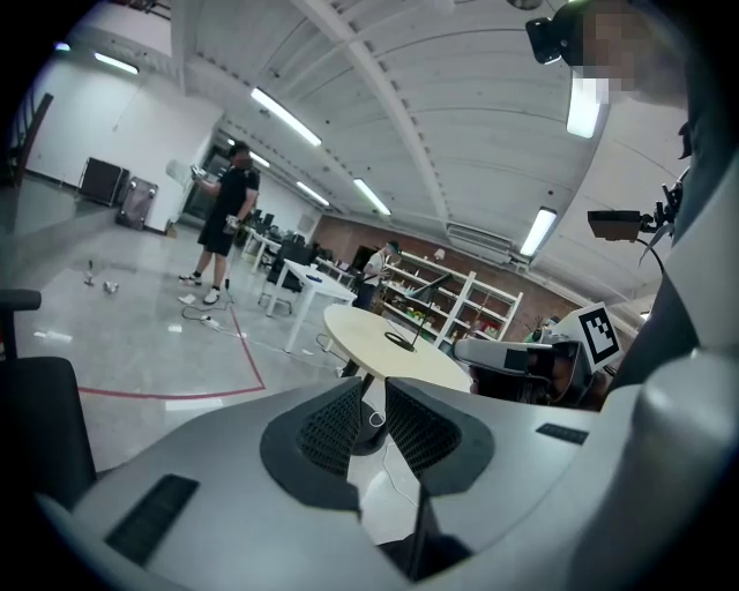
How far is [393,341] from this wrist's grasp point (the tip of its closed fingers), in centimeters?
91.0

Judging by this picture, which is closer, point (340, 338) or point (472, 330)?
point (340, 338)

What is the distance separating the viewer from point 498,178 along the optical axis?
1.640m

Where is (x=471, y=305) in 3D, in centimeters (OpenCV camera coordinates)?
(188.6, 18.8, 301.1)

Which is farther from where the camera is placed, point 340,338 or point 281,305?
point 281,305

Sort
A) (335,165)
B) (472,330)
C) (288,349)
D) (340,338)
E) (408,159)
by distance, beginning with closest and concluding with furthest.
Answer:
(340,338), (288,349), (408,159), (472,330), (335,165)

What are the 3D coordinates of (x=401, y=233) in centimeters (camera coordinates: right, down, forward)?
(86.0, -176.7, 479.1)

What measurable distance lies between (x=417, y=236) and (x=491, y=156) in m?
3.085

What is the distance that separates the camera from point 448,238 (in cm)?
362.8

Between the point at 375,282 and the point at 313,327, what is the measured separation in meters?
1.136

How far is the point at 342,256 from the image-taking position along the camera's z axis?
5.710 m

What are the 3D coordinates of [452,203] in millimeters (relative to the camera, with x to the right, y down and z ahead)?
(1447, -1645, 2752)

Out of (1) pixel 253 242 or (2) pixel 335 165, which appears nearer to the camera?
(2) pixel 335 165

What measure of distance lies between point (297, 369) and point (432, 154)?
2.951 metres

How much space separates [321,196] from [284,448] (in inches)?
227.59

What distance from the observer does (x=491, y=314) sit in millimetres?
2780

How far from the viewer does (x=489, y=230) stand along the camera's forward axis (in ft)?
9.374

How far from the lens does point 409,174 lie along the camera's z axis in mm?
2561

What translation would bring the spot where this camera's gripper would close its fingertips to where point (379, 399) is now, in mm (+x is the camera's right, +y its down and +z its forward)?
(69, 945, 1404)

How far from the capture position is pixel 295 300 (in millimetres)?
2937

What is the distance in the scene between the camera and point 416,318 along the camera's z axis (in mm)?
3755

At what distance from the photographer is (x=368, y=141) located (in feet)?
6.940

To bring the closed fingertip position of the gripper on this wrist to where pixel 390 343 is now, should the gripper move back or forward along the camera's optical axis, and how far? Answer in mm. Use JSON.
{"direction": "forward", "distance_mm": 838}

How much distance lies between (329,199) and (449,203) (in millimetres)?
3715

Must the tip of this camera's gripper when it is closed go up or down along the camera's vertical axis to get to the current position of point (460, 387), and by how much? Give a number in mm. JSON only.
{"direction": "down", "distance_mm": 397}

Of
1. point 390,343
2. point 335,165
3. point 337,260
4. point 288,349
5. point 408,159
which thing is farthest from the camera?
point 337,260

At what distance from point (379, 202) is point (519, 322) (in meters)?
3.817
